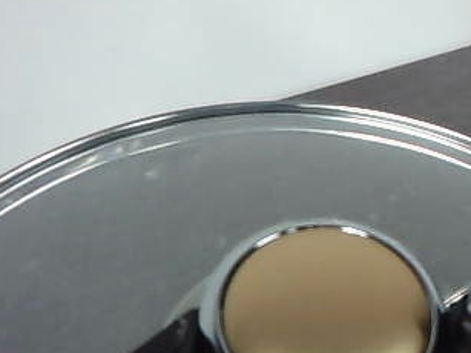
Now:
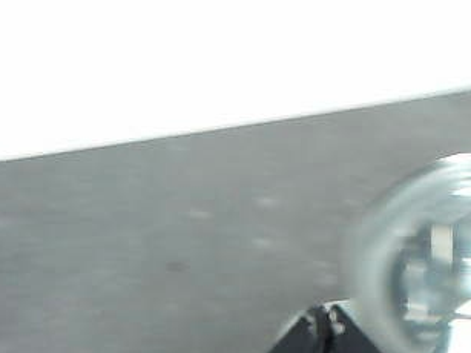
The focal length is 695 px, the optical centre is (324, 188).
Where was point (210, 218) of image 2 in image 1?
hidden
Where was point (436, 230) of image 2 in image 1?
out of view
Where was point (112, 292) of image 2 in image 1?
out of view
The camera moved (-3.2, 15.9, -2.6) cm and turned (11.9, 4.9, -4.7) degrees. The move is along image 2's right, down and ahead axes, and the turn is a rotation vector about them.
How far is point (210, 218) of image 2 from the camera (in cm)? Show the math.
In image 1: hidden, so can't triangulate
Depth by eye: about 63.0 cm
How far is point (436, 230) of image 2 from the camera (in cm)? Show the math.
In image 1: out of view, so can't triangulate
Depth by eye: about 38.4 cm
